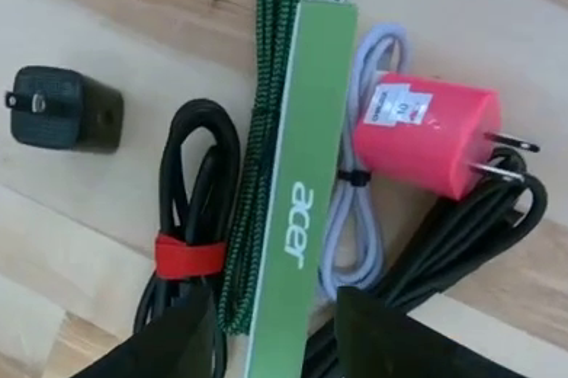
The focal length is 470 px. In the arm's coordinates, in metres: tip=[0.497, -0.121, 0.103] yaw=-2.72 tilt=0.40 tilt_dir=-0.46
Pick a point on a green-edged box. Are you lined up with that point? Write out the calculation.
Green-edged box: at (285, 215)
Going straight down, the gripper lands at: (291, 294)
Offset right in the image ≈ -0.001 m
Offset up in the image ≈ 0.021 m
Image right, in the arm's axes = (cos(yaw), sin(yaw)) = (cos(-2.72), sin(-2.72)) = (-0.912, -0.409)
Image up, in the arm's axes = (-sin(yaw), cos(yaw)) = (0.409, -0.912)
Move = offset right · image right + offset up · image up = -0.001 · (-0.912, -0.409) + 0.021 · (0.409, -0.912) = (0.010, -0.019) m
Goal = tip + move = (0.497, -0.121) + (0.010, -0.019) = (0.507, -0.140) m
Distance to move = √(0.010² + (-0.019)²) = 0.021 m
Lined up (within 0.02 m)? 0.021 ≥ 0.02, so no
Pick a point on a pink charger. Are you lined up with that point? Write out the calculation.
Pink charger: at (424, 133)
Going straight down, the gripper lands at: (291, 294)
Offset right in the image ≈ 0.039 m
Offset up in the image ≈ 0.048 m
Image right, in the arm's axes = (cos(yaw), sin(yaw)) = (cos(-2.72), sin(-2.72)) = (-0.912, -0.409)
Image up, in the arm's axes = (-sin(yaw), cos(yaw)) = (0.409, -0.912)
Move = offset right · image right + offset up · image up = 0.039 · (-0.912, -0.409) + 0.048 · (0.409, -0.912) = (-0.016, -0.060) m
Goal = tip + move = (0.497, -0.121) + (-0.016, -0.060) = (0.481, -0.181) m
Distance to move = √((-0.016)² + (-0.060)²) = 0.062 m
Lined up (within 0.02 m)? 0.062 ≥ 0.02, so no
